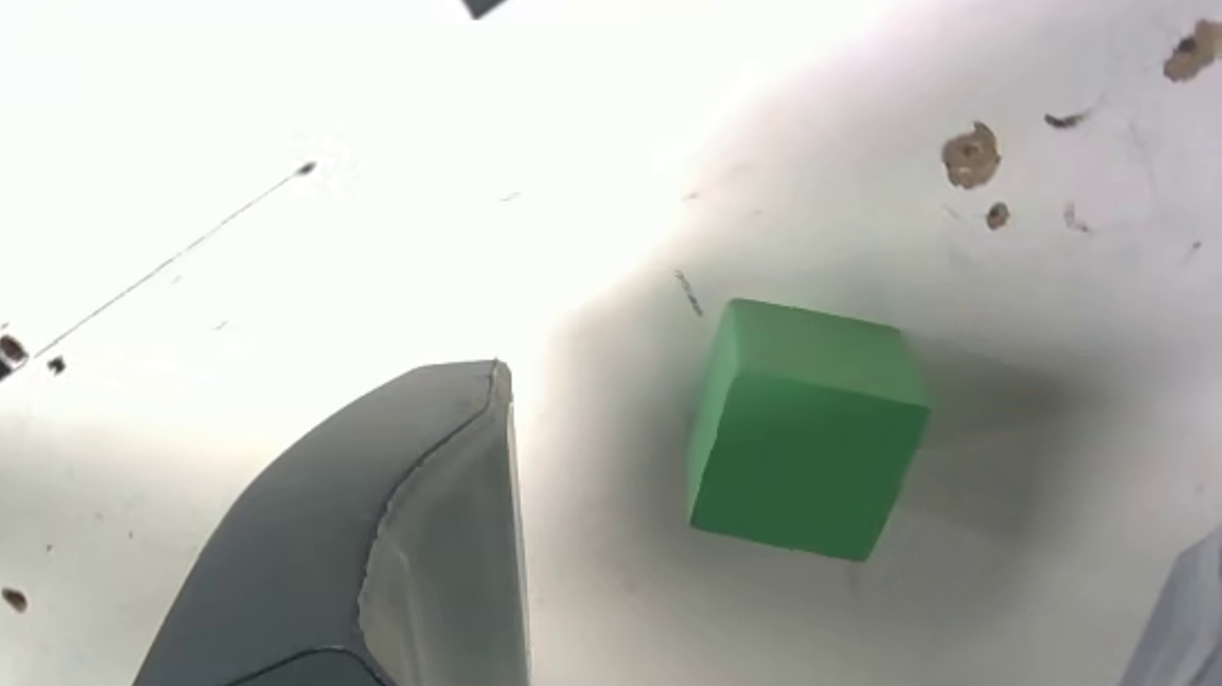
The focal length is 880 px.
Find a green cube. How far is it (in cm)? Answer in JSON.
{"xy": [812, 416], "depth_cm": 17.3}
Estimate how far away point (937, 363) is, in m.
0.20
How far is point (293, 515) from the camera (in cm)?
9.1
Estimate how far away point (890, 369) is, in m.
0.18
